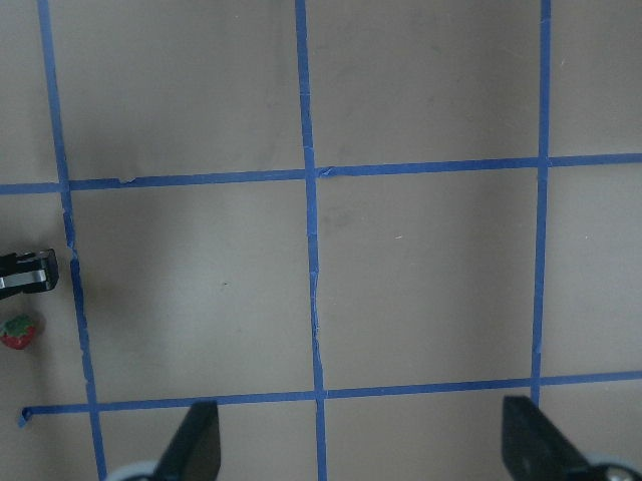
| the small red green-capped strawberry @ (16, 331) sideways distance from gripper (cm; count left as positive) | 32.2 |
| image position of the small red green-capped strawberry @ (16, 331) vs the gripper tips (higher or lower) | higher |
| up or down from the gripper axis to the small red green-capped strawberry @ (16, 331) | down |
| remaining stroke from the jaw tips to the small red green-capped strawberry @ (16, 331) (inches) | 11.6 |
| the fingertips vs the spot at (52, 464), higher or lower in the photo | higher |
